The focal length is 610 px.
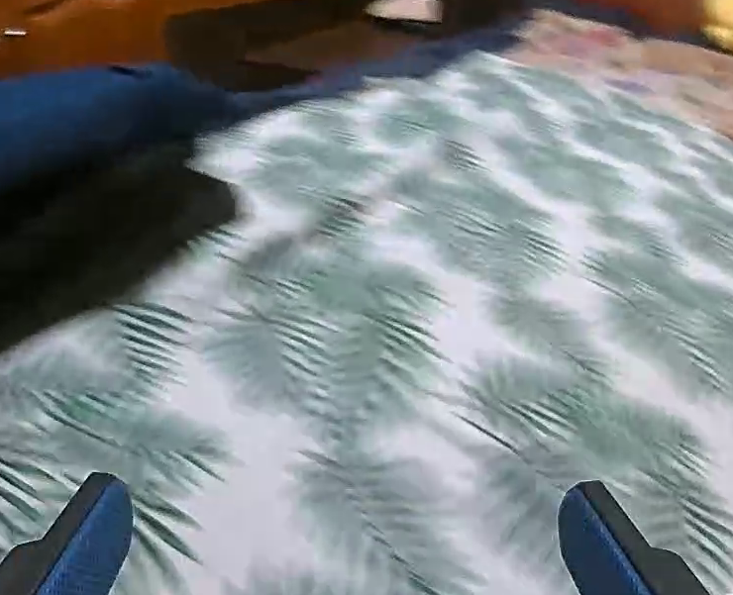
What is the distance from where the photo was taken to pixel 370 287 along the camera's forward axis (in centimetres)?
43.5

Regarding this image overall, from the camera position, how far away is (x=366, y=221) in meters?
0.510

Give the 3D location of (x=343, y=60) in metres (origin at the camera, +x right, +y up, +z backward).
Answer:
(-0.051, 0.553, -1.344)

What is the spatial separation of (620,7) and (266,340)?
5.529 feet

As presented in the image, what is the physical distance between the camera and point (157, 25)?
3.756ft

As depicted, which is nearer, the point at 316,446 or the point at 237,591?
the point at 237,591

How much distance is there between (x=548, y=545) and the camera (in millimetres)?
274

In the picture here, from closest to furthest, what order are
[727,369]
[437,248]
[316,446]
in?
1. [316,446]
2. [727,369]
3. [437,248]

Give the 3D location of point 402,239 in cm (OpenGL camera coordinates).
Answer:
(2.9, 4.8, -49.3)

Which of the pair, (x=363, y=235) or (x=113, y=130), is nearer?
(x=113, y=130)

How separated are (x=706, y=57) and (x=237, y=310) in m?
1.445

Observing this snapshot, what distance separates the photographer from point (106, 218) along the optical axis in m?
0.381

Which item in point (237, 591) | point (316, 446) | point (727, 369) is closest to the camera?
point (237, 591)

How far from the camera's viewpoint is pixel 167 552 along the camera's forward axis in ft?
0.823

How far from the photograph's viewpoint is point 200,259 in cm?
44.6

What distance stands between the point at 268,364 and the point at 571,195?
0.385 m

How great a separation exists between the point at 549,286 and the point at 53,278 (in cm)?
36.0

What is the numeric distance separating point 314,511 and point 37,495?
0.142 metres

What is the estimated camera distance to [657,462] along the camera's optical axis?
12.56 inches

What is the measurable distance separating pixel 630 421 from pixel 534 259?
7.06 inches

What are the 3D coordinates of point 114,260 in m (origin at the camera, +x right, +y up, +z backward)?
(-0.174, 0.026, -0.396)

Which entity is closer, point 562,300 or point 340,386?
point 340,386

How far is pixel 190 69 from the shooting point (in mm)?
1308
